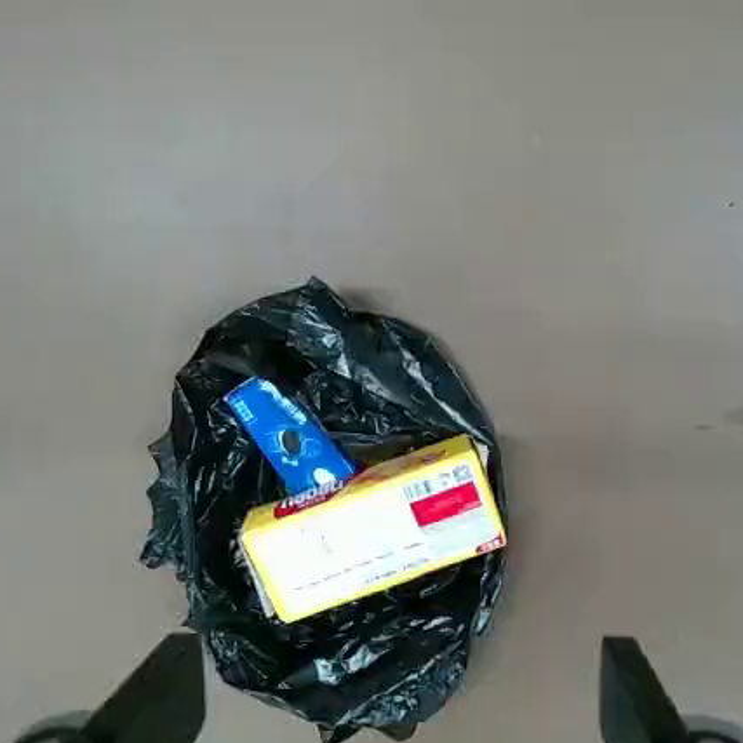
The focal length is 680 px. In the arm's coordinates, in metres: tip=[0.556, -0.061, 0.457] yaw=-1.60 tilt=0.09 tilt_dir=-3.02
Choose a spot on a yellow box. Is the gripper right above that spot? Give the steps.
Yellow box: at (327, 547)
Where the gripper would land: (433, 381)
Offset right in the picture ≈ -0.085 m
Offset up in the picture ≈ -0.128 m
Picture right, in the arm's axes = (cos(yaw), sin(yaw)) = (cos(-1.60), sin(-1.60)) = (-0.029, -1.000)
Picture up, in the arm's axes = (-sin(yaw), cos(yaw)) = (1.000, -0.029)
Move = offset right * picture right + offset up * picture up = -0.085 * (-0.029, -1.000) + (-0.128) * (1.000, -0.029) = (-0.126, 0.089) m
Goal = tip + move = (0.556, -0.061) + (-0.126, 0.089) = (0.430, 0.028) m
Distance to move = sqrt((-0.126)^2 + 0.089^2) = 0.154 m
Lined up (within 0.02 m)? 0.154 >= 0.02, so no
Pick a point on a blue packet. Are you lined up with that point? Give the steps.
Blue packet: at (289, 435)
Where the gripper would land: (433, 381)
Offset right in the picture ≈ -0.118 m
Offset up in the picture ≈ -0.041 m
Picture right, in the arm's axes = (cos(yaw), sin(yaw)) = (cos(-1.60), sin(-1.60)) = (-0.029, -1.000)
Picture up, in the arm's axes = (-sin(yaw), cos(yaw)) = (1.000, -0.029)
Move = offset right * picture right + offset up * picture up = -0.118 * (-0.029, -1.000) + (-0.041) * (1.000, -0.029) = (-0.038, 0.119) m
Goal = tip + move = (0.556, -0.061) + (-0.038, 0.119) = (0.518, 0.058) m
Distance to move = sqrt((-0.038)^2 + 0.119^2) = 0.125 m
Lined up (within 0.02 m)? 0.125 >= 0.02, so no
